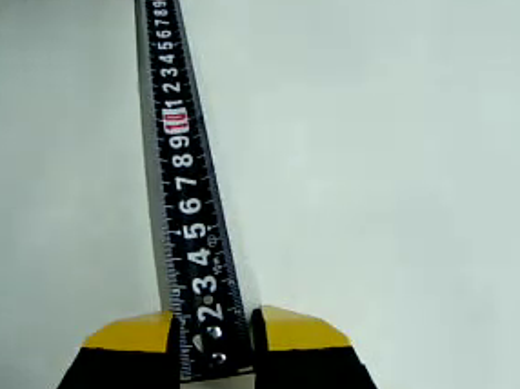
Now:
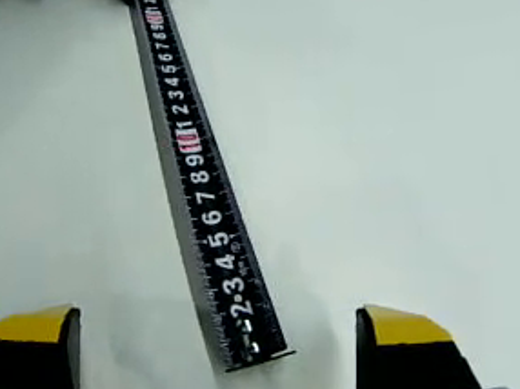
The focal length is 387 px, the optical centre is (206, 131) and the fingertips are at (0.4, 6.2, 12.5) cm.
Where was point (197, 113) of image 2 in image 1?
[188, 91]
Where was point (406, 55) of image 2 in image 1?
[427, 61]
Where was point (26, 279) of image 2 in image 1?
out of view
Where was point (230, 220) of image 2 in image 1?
[209, 210]
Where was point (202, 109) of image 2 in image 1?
[195, 88]
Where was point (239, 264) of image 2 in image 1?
[213, 261]
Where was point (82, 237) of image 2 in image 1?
[57, 222]
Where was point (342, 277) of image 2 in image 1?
[335, 287]
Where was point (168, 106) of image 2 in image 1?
[158, 84]
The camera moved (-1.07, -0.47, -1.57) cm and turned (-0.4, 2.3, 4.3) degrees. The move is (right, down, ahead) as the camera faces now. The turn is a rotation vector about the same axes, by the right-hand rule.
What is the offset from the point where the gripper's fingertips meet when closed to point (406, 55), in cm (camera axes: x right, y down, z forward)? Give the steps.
Same point in image 1: (427, 61)
Lens distortion: too large to triangulate
Depth by eye: about 22.6 cm
Right of the camera: about 13.1 cm
Down from the camera: about -5.0 cm
From the fingertips = (right, down, depth) - fingertips = (13.1, -5.0, 22.6) - (0.4, 6.2, 12.5) = (12.7, -11.2, 10.1) cm
Would closing now pinch that exact spot? no
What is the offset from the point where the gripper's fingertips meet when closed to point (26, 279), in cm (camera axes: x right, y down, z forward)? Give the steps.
Same point in image 1: out of view, so can't triangulate
Depth by eye: about 15.3 cm
Right of the camera: about -8.2 cm
Down from the camera: about 6.7 cm
From the fingertips = (right, down, depth) - fingertips = (-8.2, 6.7, 15.3) - (0.4, 6.2, 12.5) = (-8.6, 0.5, 2.8) cm
Would closing now pinch that exact spot? no
